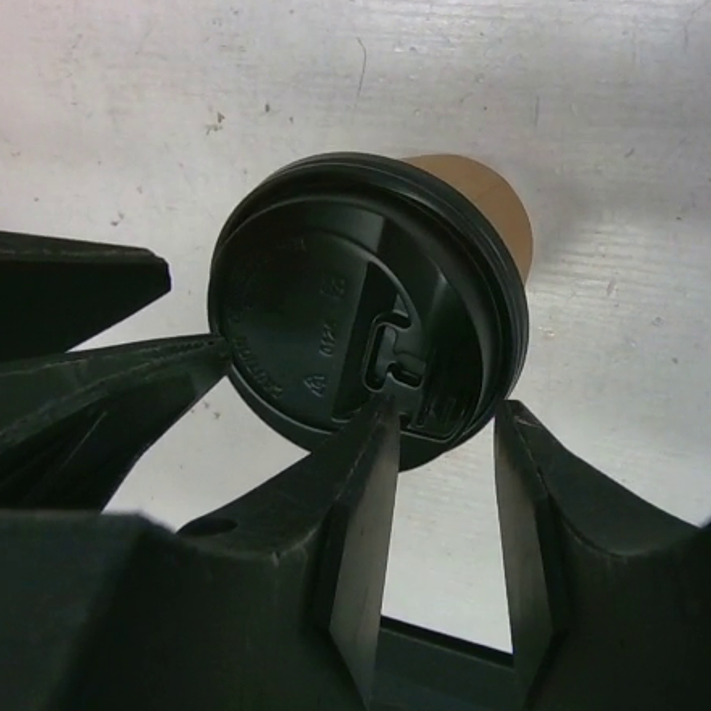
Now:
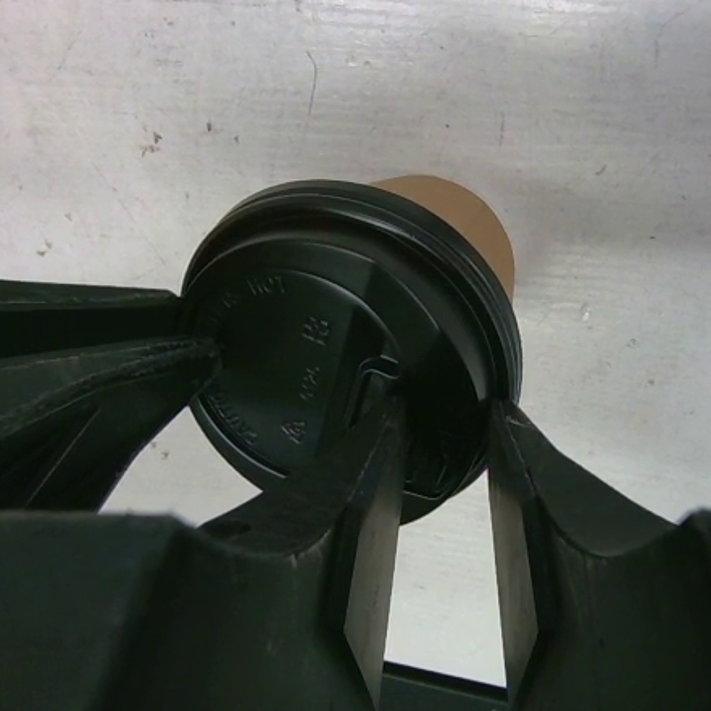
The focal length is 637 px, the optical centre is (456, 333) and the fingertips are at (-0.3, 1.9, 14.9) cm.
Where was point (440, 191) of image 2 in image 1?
[464, 167]
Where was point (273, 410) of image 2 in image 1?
[296, 365]
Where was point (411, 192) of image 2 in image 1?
[432, 166]
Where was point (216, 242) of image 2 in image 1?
[251, 206]
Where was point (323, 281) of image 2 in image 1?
[341, 240]
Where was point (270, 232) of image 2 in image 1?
[297, 196]
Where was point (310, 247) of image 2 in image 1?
[330, 209]
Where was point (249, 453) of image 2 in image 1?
[276, 407]
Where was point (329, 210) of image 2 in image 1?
[351, 176]
